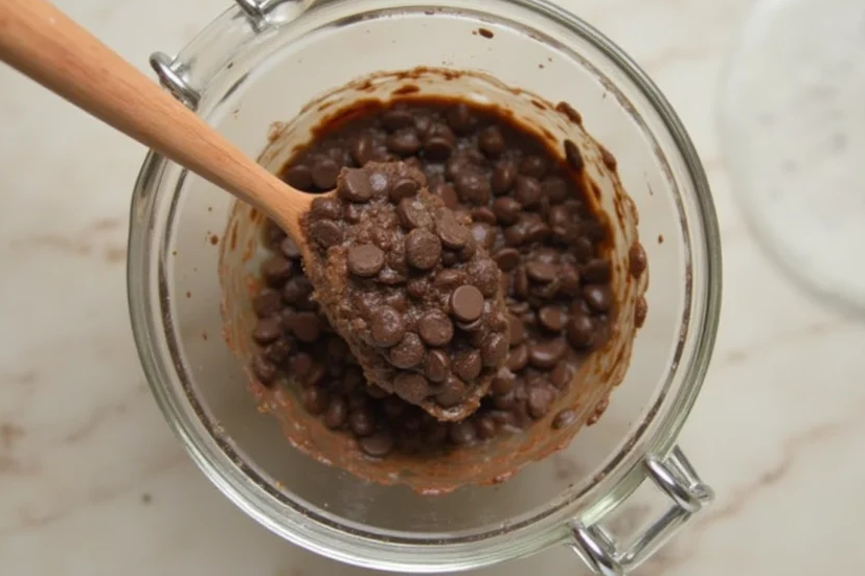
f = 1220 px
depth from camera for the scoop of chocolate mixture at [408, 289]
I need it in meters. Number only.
0.260
